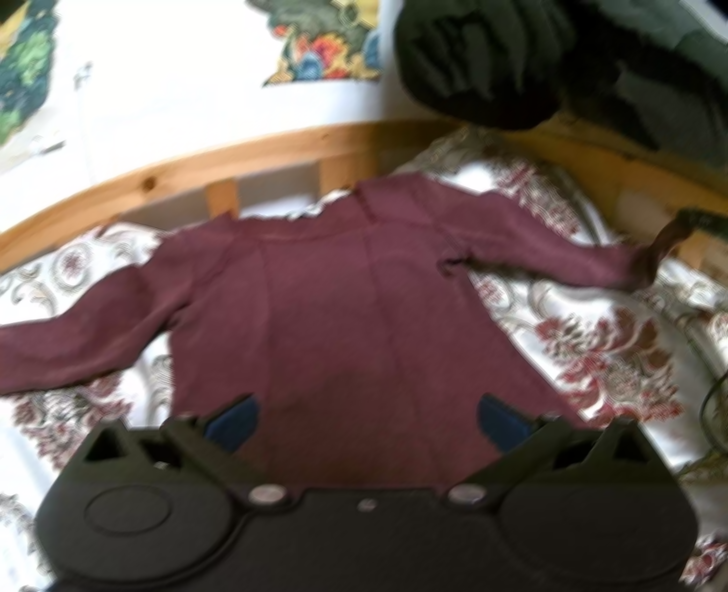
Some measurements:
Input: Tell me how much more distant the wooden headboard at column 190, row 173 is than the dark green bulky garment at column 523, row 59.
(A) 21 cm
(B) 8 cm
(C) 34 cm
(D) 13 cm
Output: (D)
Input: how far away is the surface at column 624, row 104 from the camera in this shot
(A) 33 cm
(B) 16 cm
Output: (A)
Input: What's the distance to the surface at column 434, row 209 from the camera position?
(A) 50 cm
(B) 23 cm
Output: (A)
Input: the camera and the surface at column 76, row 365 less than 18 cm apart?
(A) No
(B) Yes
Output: (A)
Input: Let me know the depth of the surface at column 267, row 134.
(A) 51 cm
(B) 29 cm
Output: (A)
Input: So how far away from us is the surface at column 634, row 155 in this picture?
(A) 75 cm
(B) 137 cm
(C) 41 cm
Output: (C)
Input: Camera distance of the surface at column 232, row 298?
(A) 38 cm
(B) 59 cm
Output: (A)
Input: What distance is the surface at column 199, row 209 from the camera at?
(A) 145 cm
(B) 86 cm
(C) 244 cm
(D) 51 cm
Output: (D)
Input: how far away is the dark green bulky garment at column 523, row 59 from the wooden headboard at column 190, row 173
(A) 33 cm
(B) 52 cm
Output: (B)
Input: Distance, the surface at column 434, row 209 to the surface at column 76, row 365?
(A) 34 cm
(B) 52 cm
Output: (B)
